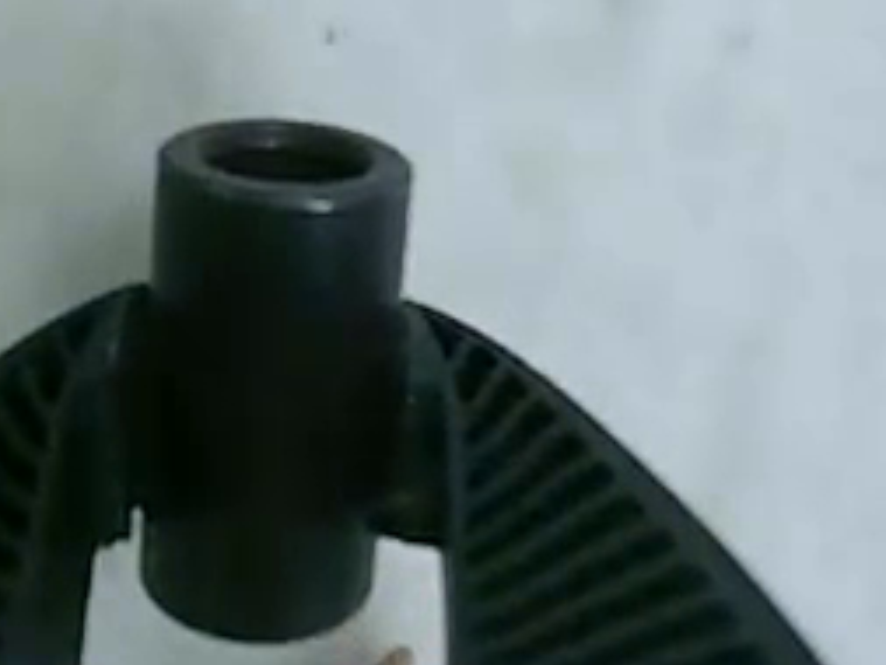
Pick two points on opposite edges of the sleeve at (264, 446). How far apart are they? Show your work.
Physical size ≈ 4.0 cm
Opposite edges: (245, 638), (297, 122)
Apparent size = √((297 - 245)² + (638 - 122)²) = 519 px
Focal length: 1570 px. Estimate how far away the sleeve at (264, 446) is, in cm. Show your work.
Depth = focal length × physical size / apparent size = 1570 × 4.0 / 519 = 12.1 cm
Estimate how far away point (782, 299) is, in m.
0.139
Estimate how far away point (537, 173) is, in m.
0.137
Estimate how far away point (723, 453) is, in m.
0.141
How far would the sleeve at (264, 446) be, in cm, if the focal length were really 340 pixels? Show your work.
Depth = focal length × physical size / apparent size = 340 × 4.0 / 519 = 2.6 cm
